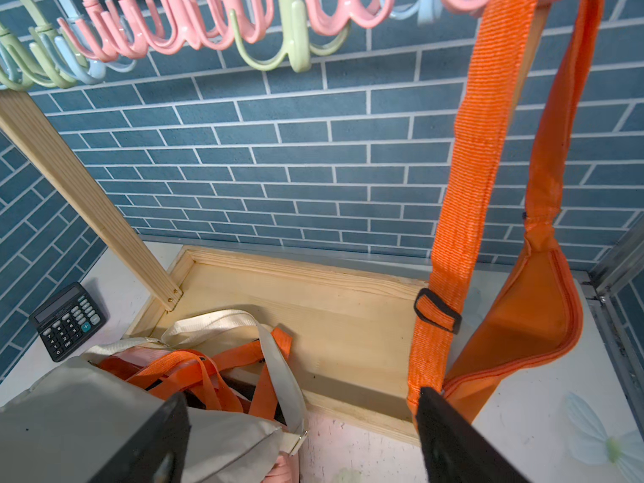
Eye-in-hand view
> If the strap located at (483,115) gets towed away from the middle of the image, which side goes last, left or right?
Left
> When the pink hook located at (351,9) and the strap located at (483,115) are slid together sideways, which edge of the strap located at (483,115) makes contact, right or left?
Left
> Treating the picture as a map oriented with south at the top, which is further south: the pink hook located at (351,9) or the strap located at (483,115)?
The pink hook
